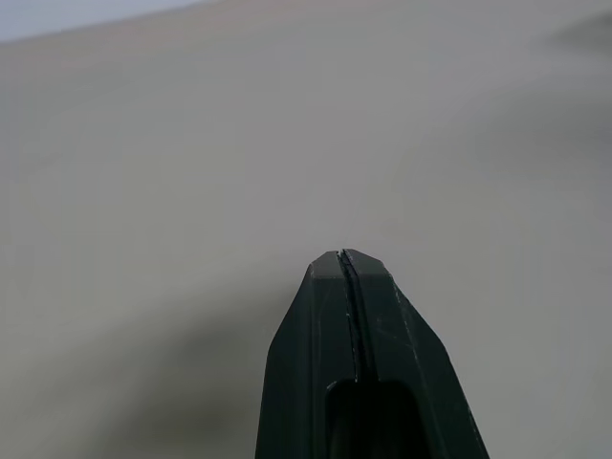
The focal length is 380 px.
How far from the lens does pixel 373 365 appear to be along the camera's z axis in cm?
5.9

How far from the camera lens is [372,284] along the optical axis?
7.4 cm

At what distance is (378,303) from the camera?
0.07 meters

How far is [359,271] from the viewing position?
0.08m

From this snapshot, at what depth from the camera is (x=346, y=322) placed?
67 millimetres

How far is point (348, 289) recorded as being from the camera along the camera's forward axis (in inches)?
2.93

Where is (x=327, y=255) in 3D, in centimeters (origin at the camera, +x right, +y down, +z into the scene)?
(0.5, 0.6, 9.3)

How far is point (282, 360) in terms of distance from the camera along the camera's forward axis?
0.06 meters

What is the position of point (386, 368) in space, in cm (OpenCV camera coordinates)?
(1.3, 2.2, 5.9)

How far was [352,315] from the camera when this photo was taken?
0.223ft

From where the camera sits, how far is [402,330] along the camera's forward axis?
6.5cm
